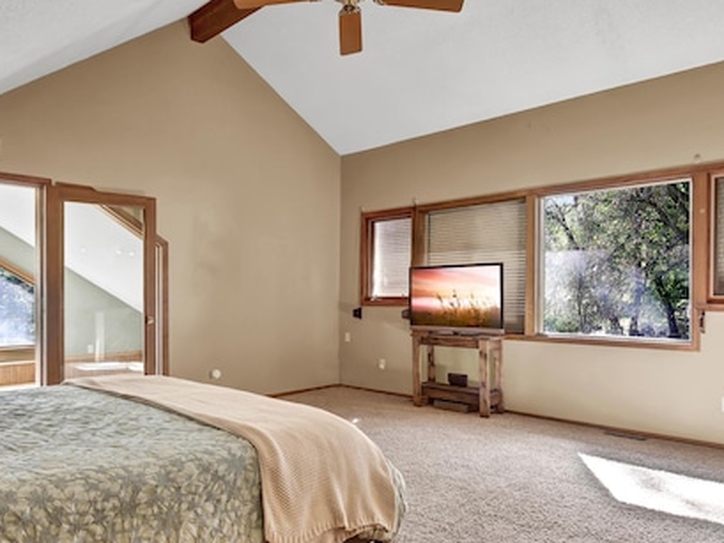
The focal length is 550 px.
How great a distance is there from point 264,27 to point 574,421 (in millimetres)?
4730

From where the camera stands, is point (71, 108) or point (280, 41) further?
point (280, 41)

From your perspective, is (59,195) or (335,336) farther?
(335,336)

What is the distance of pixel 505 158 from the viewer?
553 centimetres

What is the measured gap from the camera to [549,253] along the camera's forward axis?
5.35 metres

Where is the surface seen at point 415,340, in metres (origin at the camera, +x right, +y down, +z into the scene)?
(0.55, 0.73, 5.72)

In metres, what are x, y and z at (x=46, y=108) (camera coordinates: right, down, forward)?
(-2.64, -1.35, 4.62)

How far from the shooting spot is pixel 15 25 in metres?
2.46

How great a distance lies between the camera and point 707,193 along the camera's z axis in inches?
173

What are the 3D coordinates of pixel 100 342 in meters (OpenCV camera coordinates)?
(-2.39, 0.65, 4.90)

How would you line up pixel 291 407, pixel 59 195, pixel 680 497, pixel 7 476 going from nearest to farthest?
pixel 7 476 < pixel 291 407 < pixel 680 497 < pixel 59 195

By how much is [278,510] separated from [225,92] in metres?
5.04

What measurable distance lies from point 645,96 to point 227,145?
3.92m

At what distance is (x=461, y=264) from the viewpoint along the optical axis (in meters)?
5.76

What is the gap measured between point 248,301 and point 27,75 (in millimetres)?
2862

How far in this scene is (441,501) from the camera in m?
3.01

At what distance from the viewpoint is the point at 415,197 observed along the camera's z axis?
20.5 feet

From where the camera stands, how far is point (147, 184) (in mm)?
5242

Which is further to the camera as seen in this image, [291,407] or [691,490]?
[691,490]

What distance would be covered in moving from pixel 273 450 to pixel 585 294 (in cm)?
402

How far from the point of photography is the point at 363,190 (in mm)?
6759

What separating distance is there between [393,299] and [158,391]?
3.99m

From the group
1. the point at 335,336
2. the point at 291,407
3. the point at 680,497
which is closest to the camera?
the point at 291,407
